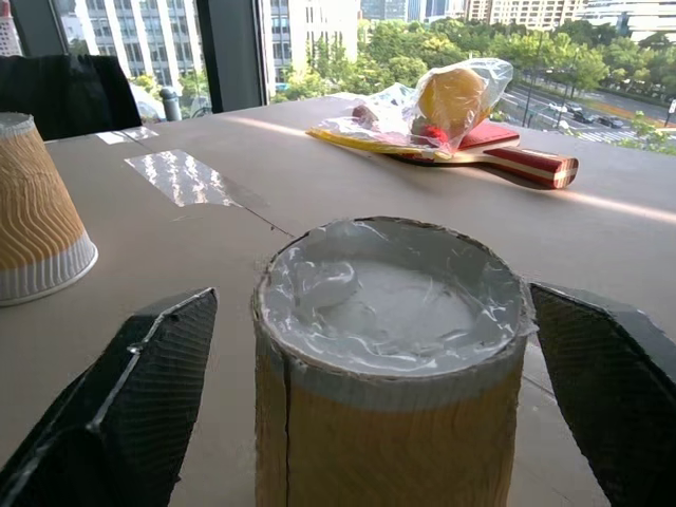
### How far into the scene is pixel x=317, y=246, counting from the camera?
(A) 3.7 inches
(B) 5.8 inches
A

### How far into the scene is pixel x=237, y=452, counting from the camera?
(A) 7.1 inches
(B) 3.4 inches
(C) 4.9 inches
C

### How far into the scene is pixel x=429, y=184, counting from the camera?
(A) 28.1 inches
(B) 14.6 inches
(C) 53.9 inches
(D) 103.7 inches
B

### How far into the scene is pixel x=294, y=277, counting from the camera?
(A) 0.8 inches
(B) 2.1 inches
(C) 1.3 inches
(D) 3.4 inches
D

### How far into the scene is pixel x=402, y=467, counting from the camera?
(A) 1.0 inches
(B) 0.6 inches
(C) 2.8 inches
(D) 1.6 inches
C

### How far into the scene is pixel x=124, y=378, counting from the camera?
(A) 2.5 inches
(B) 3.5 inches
A

